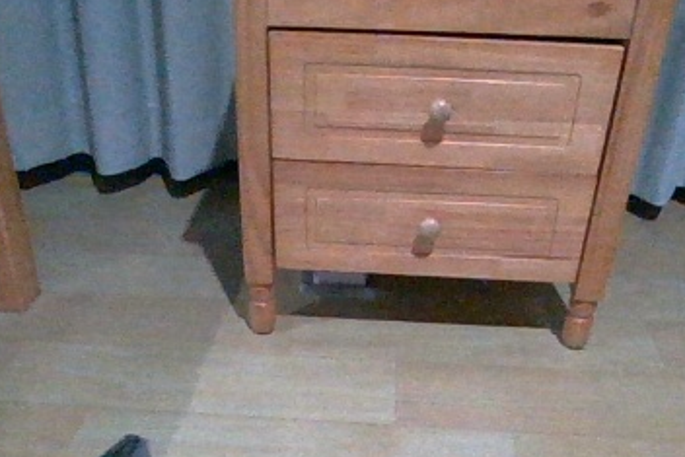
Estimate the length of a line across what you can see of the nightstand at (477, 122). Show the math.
Physical size ≈ 44.3 cm
Edge pixels: (237, 111), (645, 131)
Size in pixels = √((645 - 237)² + (131 - 111)²) = 408 px
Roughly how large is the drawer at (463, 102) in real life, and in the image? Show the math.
Physical size ≈ 36.7 cm
Edge pixels: (270, 93), (610, 110)
Size in pixels = √((610 - 270)² + (110 - 93)²) = 340 px
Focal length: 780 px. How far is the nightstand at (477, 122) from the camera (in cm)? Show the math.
Depth = focal length · physical size / size in pixels = 780 · 44.3 / 408 = 84.7 cm
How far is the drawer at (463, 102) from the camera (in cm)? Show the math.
Depth = focal length · physical size / size in pixels = 780 · 36.7 / 340 = 84.2 cm
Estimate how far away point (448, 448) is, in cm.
85.3
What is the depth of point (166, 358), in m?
0.98
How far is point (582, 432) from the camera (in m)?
0.88
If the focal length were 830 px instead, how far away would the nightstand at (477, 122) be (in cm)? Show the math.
Depth = focal length · physical size / size in pixels = 830 · 44.3 / 408 = 90.1 cm
